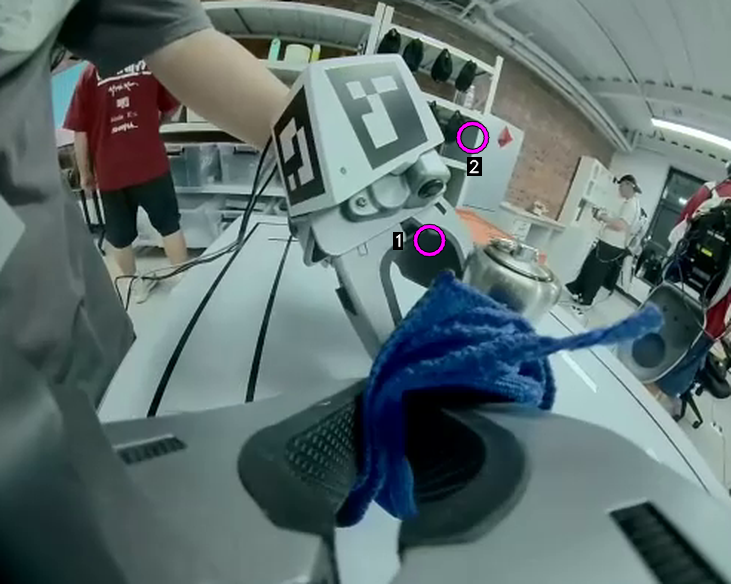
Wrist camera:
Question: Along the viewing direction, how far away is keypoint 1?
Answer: roughly 17.4cm

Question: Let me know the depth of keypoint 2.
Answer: roughly 148.6cm

